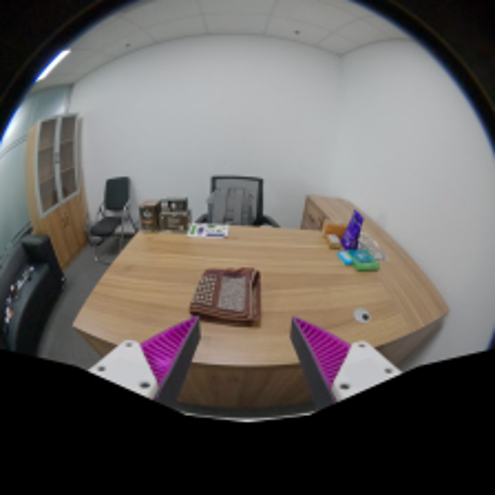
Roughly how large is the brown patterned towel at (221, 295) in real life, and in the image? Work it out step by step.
Real span ≈ 19.0 cm
Edge pixels: (195, 295), (259, 295)
Span in pixels = 259 - 195 = 64 px
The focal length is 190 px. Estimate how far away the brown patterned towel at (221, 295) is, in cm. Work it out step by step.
Depth = focal length · real span / span in pixels = 190 · 19.0 / 64 = 56.4 cm
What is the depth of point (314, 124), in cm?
165.4
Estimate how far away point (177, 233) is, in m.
0.897
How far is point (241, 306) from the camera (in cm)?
51.0
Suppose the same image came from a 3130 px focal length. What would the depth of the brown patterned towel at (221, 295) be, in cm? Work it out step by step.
Depth = focal length · real span / span in pixels = 3130 · 19.0 / 64 = 929.2 cm
